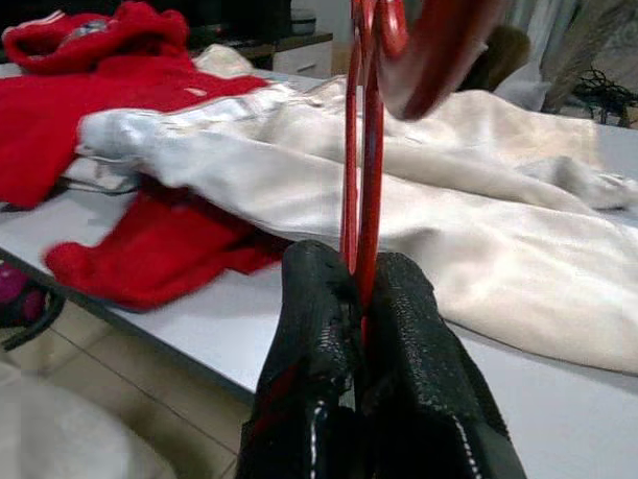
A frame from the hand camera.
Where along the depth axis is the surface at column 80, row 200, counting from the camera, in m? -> Approx. 0.371 meters
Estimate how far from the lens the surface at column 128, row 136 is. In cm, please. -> Approx. 28.9 centimeters
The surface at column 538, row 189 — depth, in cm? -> Approx. 32.2 centimeters
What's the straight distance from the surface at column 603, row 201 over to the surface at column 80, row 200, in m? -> Approx. 0.466 meters
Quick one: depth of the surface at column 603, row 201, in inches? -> Approx. 14.9 inches
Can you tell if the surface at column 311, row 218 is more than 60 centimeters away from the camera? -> No
